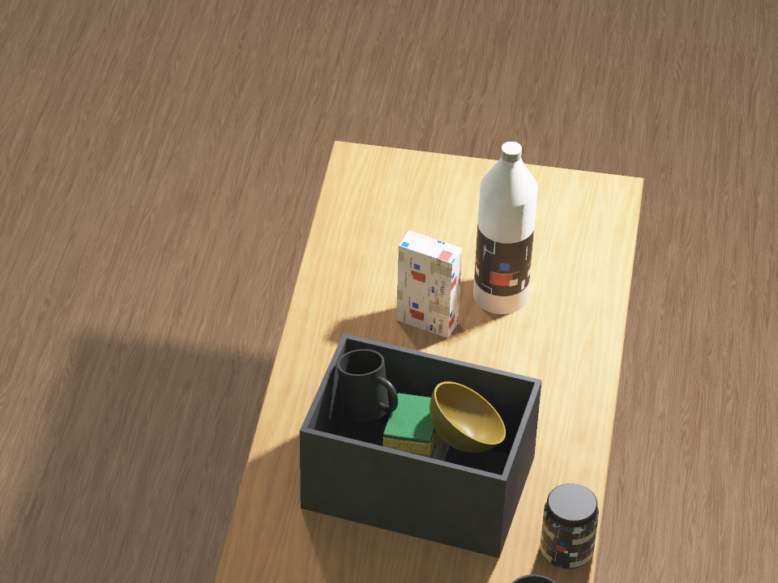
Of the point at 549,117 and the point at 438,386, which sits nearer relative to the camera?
the point at 438,386

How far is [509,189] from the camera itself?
11.297ft

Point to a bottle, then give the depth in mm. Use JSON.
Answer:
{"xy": [505, 234], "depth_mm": 3493}

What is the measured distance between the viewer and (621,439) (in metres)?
4.456

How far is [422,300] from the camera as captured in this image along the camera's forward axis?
11.621ft

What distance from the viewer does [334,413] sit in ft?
11.049

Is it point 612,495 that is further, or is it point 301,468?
point 612,495

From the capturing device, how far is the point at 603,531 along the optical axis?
4291mm

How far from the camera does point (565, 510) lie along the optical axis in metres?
3.193

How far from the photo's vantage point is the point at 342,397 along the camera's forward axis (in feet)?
10.807

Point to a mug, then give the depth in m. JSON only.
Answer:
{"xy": [365, 386], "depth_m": 3.260}

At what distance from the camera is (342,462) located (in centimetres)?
322.7

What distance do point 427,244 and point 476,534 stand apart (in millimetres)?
485

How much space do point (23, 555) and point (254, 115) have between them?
1.313m

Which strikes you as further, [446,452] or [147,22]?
[147,22]

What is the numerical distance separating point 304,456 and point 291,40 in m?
2.226

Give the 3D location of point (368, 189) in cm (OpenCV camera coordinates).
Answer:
(-3.4, -17.0, 381.6)

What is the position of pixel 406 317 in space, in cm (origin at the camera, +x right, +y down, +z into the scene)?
(2.7, 4.0, 358.5)

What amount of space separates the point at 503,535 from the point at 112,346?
1.550 metres
